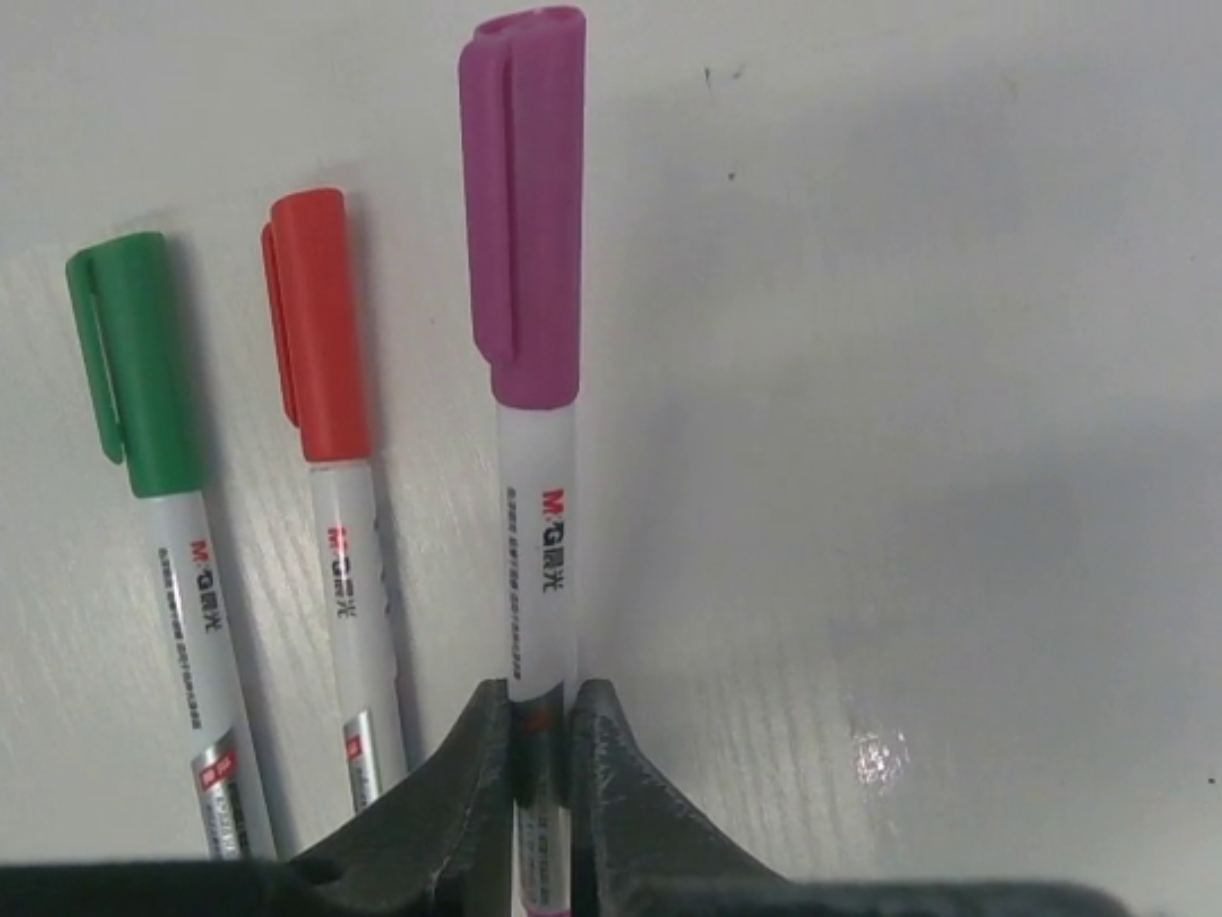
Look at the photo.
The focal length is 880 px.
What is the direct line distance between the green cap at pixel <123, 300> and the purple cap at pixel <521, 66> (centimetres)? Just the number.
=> 8.5
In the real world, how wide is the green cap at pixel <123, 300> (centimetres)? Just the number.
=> 1.4
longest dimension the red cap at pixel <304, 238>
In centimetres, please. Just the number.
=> 4.1
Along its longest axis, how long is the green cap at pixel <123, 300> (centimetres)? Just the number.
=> 3.9
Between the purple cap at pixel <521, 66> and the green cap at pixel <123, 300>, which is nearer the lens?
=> purple cap
